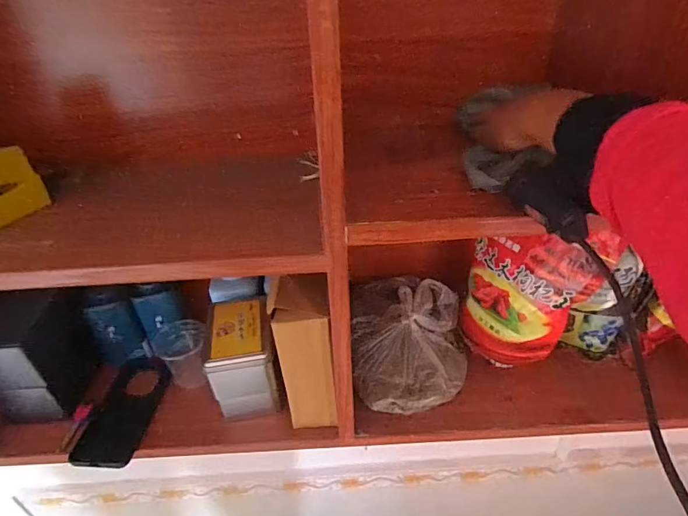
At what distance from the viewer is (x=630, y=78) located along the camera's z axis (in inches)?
14.36

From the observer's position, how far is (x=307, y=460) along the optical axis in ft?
3.45

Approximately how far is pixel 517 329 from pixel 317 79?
1.393ft

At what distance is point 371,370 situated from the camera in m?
0.56

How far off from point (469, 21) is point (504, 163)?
0.19 meters

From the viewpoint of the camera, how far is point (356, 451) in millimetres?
1068

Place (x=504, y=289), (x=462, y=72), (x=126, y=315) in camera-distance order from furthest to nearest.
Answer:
(x=126, y=315) > (x=504, y=289) > (x=462, y=72)

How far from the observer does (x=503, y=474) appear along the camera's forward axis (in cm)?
113.8

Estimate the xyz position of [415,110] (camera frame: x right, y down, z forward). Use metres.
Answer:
(0.087, -0.179, 0.513)

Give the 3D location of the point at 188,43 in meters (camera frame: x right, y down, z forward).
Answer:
(-0.178, -0.245, 0.483)

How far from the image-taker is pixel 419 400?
0.54m

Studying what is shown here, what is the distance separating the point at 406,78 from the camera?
1.639 ft

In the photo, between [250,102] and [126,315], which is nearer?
[250,102]

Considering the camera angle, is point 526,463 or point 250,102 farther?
point 526,463

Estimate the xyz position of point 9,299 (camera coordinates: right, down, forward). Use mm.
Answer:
(-400, 50, 505)

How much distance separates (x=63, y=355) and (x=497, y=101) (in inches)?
25.29

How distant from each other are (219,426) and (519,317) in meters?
0.43

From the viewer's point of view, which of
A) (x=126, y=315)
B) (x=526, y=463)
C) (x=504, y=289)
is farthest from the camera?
(x=526, y=463)

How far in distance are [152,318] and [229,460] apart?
0.60 m

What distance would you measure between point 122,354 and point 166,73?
40.0 centimetres

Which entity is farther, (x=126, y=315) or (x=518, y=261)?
(x=126, y=315)

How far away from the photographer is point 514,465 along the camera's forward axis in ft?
3.69

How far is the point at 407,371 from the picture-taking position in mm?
555
